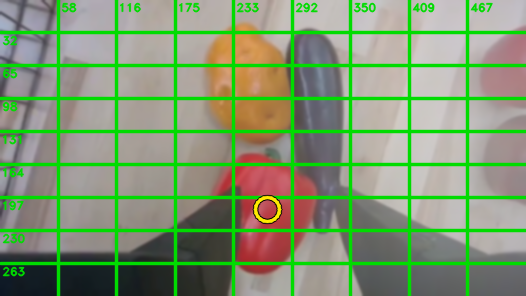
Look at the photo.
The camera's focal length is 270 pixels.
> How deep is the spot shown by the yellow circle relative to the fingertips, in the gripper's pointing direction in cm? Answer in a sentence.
It's 4.7 cm.
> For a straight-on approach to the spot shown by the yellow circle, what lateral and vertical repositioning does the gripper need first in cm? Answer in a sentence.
Translate 0.9 cm to the left and 3.6 cm down.
